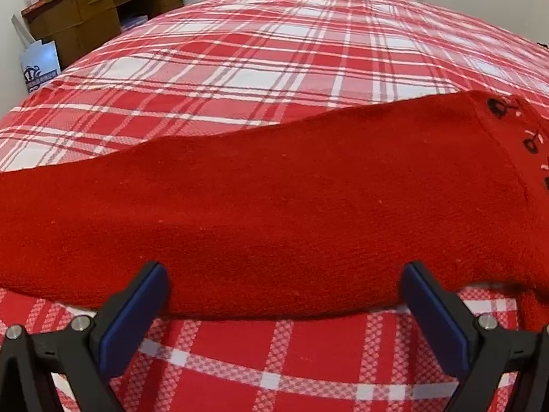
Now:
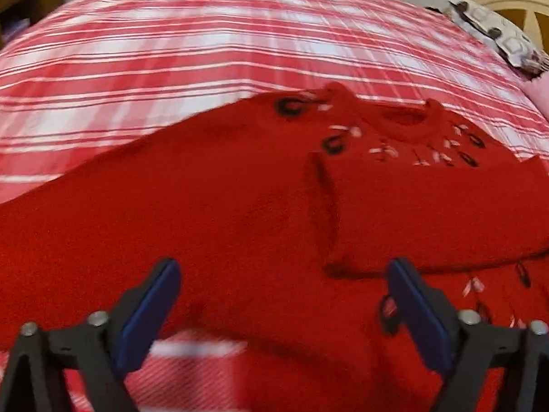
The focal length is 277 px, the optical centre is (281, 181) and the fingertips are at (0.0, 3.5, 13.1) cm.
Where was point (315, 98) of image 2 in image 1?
[510, 104]
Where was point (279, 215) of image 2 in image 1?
[516, 196]
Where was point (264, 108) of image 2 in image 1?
[481, 103]
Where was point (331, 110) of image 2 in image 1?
[522, 117]
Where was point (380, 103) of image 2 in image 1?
[546, 119]
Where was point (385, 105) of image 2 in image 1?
out of view
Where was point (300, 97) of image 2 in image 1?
[503, 101]
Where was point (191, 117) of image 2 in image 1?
[422, 97]
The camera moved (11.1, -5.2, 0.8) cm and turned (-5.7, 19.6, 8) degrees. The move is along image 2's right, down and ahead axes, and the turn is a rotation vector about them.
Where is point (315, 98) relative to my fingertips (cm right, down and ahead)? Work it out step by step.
In image 1: (510, 104)
Lens distortion: too large to triangulate
Estimated depth ≈ 26.1 cm
Right of the camera ≈ 3.3 cm
Down from the camera ≈ -8.2 cm
Offset = (right, down, depth) - fingertips = (3.3, -8.2, 26.1) - (0.0, 3.5, 13.1) = (3.3, -11.7, 13.0) cm
Between the fingers? no
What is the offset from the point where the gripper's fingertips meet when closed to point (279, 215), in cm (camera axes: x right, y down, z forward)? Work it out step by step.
In image 1: (516, 196)
Lens distortion: too large to triangulate
Estimated depth ≈ 17.7 cm
Right of the camera = (x - centre x) * depth / focal length = (279 - 281) * 17.7 / 277 = -0.1 cm
Down from the camera = (y - centre y) * depth / focal length = (215 - 181) * 17.7 / 277 = 2.2 cm
Offset = (right, down, depth) - fingertips = (-0.1, 2.2, 17.7) - (0.0, 3.5, 13.1) = (-0.1, -1.3, 4.6) cm
Between the fingers? no
